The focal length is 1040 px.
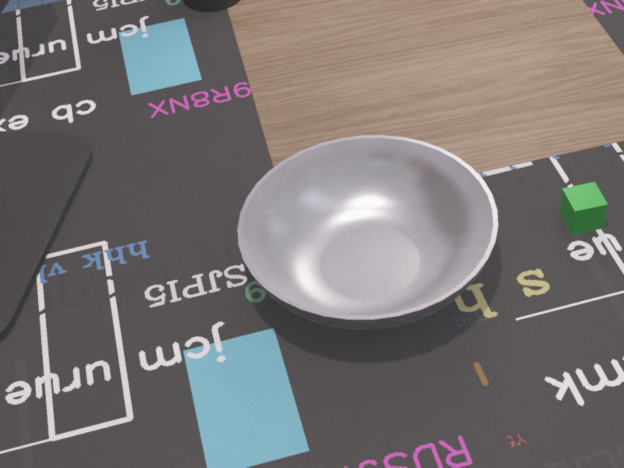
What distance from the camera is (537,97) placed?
0.83 meters

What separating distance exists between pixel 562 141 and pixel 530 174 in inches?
1.76

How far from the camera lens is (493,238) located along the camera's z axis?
0.67 m

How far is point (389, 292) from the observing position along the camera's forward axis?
2.292ft

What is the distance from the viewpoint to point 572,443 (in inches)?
24.00

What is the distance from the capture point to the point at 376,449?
61.9cm

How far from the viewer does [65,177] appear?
0.81 metres

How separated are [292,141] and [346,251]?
134 mm

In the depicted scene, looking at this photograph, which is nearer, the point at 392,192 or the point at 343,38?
the point at 392,192

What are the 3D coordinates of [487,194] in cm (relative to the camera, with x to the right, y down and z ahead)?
(11.8, -2.6, 69.6)

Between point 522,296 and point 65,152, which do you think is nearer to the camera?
point 522,296

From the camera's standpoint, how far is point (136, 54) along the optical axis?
93.0cm

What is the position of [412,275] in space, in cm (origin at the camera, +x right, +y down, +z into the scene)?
(6.8, 2.8, 70.8)

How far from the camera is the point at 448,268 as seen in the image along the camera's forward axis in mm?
702

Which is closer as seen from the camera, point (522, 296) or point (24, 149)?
point (522, 296)

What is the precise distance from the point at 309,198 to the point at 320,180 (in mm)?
16

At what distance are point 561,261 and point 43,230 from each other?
1.228ft
